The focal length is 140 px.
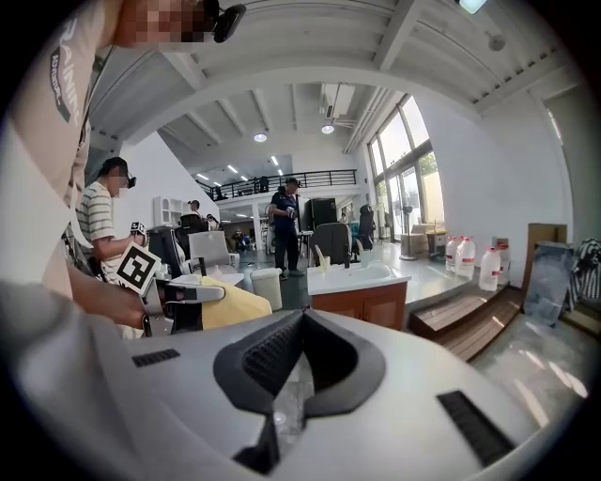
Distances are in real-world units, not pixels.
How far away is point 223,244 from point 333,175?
242.83 inches

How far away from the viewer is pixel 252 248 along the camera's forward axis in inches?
246.44

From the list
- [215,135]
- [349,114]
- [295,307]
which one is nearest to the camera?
[295,307]

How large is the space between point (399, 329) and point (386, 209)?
16.472ft

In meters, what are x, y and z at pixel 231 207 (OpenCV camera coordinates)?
(-3.346, -1.623, 6.008)

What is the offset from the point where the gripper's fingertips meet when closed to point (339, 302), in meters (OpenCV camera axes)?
(0.197, 0.274, 0.612)

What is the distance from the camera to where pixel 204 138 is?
4.967 m

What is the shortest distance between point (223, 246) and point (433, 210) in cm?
429.7

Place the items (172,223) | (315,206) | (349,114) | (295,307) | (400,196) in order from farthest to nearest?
(349,114), (400,196), (172,223), (315,206), (295,307)

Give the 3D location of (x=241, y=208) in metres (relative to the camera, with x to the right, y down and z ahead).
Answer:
(-2.895, -1.593, 6.171)

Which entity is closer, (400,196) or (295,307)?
(295,307)

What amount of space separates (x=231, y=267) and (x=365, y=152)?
650.1 cm

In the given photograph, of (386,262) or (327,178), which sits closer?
(386,262)

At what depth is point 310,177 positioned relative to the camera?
20.662 ft

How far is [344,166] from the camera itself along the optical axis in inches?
245.14

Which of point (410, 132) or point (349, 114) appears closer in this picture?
point (410, 132)

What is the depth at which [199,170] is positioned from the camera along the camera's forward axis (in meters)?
5.668

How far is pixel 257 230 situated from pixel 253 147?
13.032 ft

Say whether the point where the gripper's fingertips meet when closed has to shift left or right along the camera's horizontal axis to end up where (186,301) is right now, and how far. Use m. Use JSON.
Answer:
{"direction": "left", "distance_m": 0.191}

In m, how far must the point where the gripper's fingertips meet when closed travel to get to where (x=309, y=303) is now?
1.463

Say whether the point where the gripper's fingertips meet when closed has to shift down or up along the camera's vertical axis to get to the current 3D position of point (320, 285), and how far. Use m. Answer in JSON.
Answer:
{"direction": "down", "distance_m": 0.190}

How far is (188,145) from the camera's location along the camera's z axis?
4.988 m

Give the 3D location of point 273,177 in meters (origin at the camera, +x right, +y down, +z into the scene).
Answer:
(-1.442, -3.098, 6.291)

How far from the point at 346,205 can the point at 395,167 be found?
348.2 centimetres

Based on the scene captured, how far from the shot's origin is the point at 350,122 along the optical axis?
15.060ft

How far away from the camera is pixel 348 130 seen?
5.506 m

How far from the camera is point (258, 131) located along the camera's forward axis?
5.567 metres
